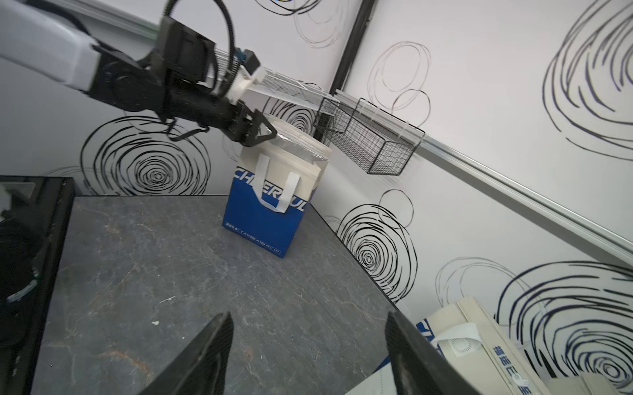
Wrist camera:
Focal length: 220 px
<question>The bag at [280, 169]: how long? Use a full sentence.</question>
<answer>Measured along its longest side, the bag at [280, 169] is about 0.313 m.</answer>
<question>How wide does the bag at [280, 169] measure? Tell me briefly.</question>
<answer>The bag at [280, 169] is approximately 0.197 m in width.</answer>
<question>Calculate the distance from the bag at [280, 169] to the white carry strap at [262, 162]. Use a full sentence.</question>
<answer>A string stretched from the bag at [280, 169] to the white carry strap at [262, 162] would measure 0.045 m.</answer>
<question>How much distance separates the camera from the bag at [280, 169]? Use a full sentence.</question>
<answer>As far as I can tell, the bag at [280, 169] is 0.538 m from the camera.</answer>
